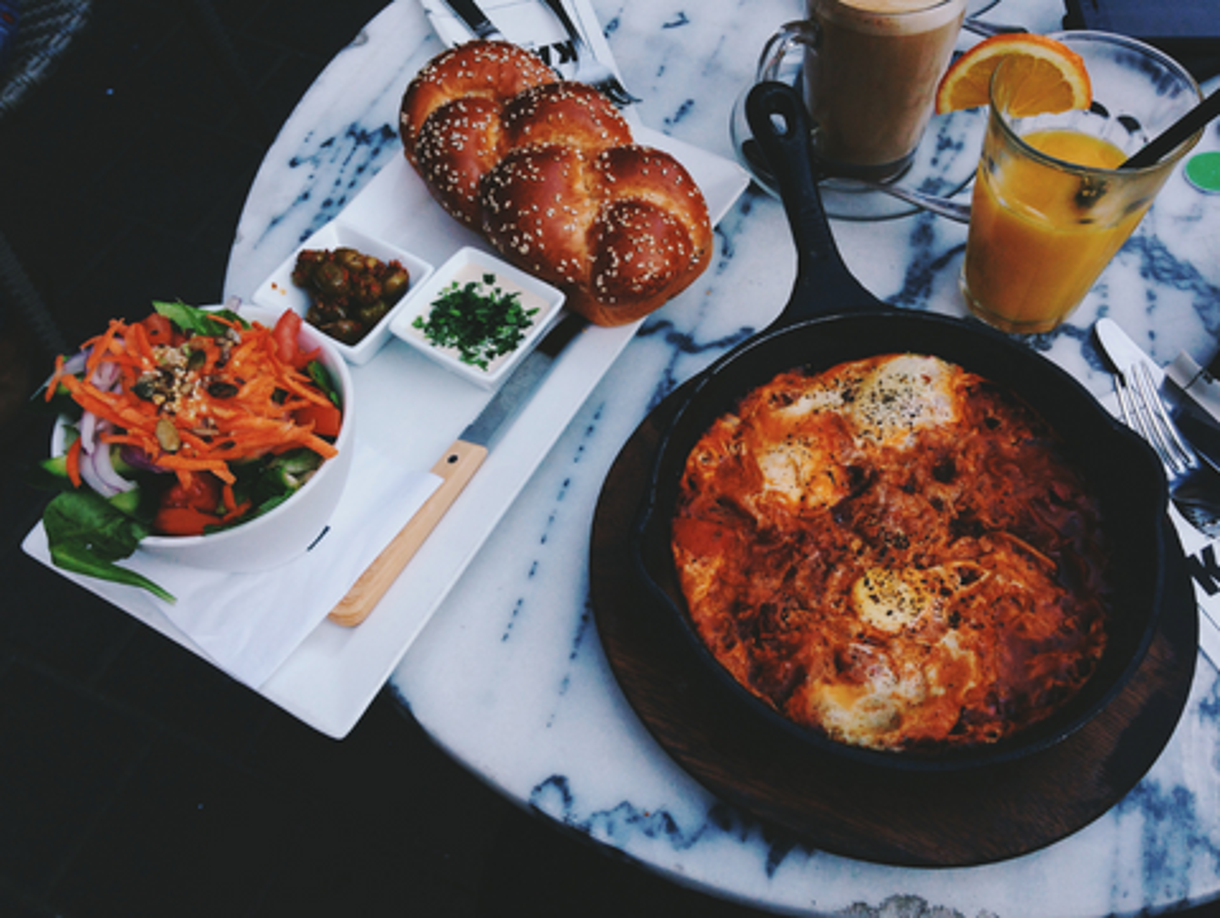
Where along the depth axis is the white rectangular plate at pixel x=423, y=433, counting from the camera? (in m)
Maybe 0.527 m.
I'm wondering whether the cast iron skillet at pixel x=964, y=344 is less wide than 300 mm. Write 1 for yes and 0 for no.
1
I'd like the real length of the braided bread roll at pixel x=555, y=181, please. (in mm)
Maybe 165 mm.
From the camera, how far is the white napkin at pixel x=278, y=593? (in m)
Around 0.467 m.
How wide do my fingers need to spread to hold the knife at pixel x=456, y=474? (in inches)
0.6 in, roughly.
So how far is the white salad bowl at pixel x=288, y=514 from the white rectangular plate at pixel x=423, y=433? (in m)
About 0.092 m.
